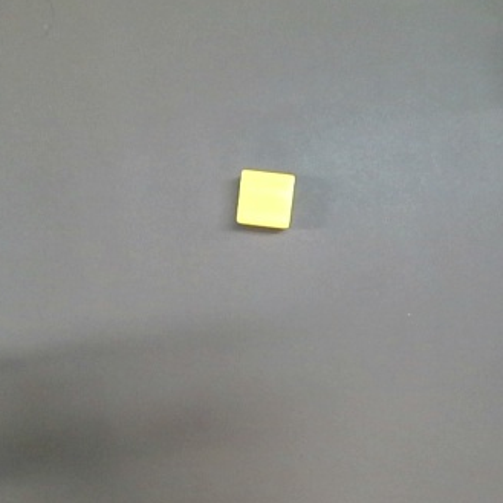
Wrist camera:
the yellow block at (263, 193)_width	4.9 centimeters.
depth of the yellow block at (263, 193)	54.7 centimeters.
